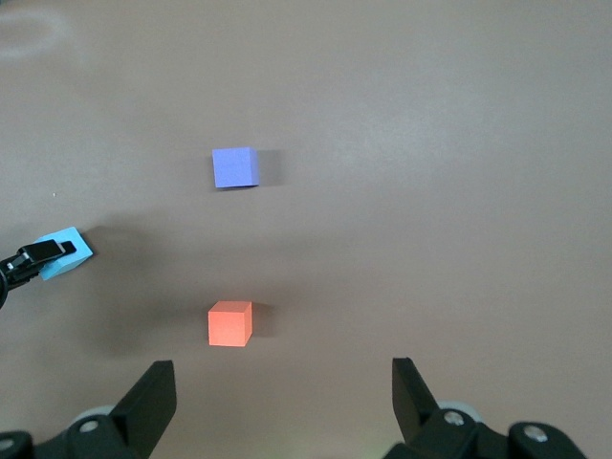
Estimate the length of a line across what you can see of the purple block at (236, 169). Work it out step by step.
Real span ~ 6.4 cm
Edge pixels: (234, 147), (238, 188)
Span in pixels = sqrt((238 - 234)**2 + (188 - 147)**2) = 41 px
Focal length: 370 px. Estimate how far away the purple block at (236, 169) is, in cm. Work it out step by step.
Depth = focal length * real span / span in pixels = 370 * 6.4 / 41 = 57.8 cm
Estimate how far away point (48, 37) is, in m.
0.63
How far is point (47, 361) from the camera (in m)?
0.72
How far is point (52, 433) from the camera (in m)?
0.74
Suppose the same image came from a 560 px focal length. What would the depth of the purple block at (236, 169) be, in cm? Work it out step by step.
Depth = focal length * real span / span in pixels = 560 * 6.4 / 41 = 87.4 cm
